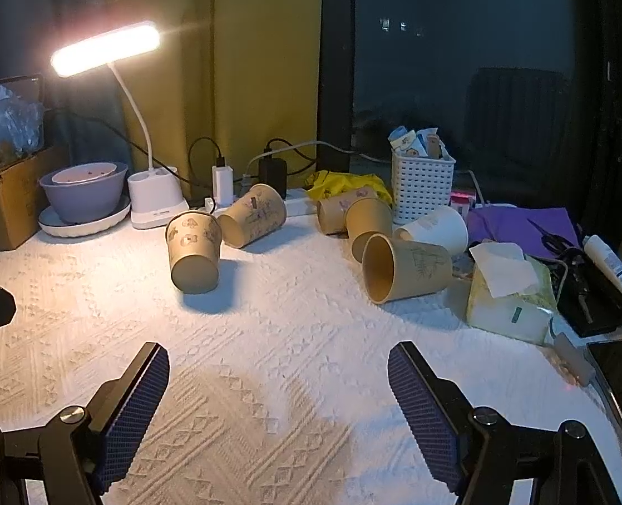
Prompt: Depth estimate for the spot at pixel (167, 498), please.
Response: The spot at pixel (167, 498) lies at roughly 6.1 in from the camera.

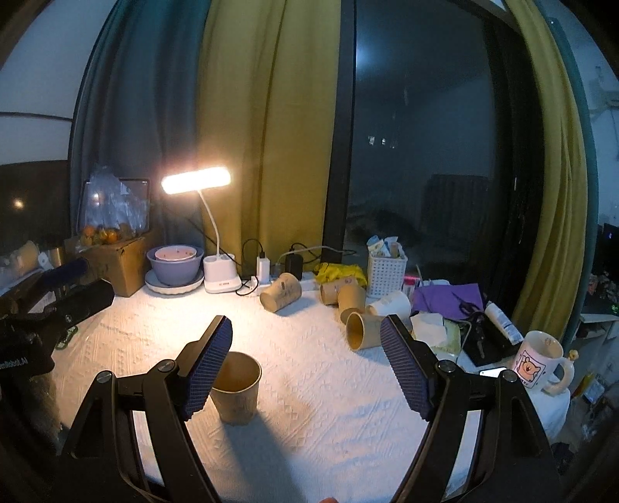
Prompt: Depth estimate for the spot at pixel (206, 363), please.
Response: The spot at pixel (206, 363) lies at roughly 3.1 in from the camera.

